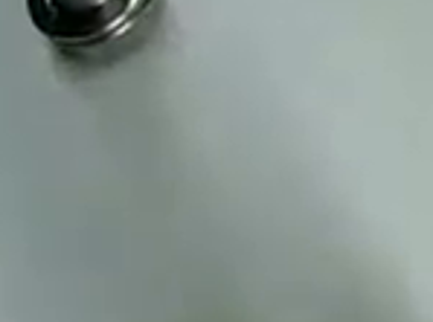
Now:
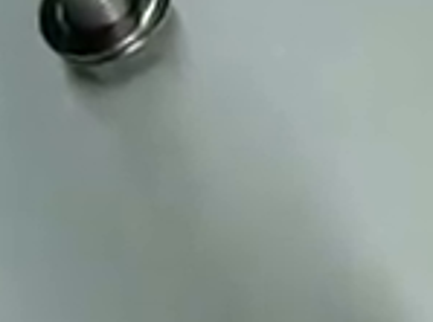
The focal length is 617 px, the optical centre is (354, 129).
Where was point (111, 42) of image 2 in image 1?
[99, 24]
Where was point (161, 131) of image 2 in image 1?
[151, 116]
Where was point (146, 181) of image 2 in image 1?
[136, 167]
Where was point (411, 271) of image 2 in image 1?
[403, 261]
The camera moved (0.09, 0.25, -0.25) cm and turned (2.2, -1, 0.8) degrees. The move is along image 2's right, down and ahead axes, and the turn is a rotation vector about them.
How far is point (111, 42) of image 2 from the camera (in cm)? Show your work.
In image 1: (99, 24)
Lens distortion: too large to triangulate
Depth ≈ 14.2 cm
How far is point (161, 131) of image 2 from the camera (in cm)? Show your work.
In image 1: (151, 116)
Lens distortion: too large to triangulate
Depth ≈ 14.8 cm
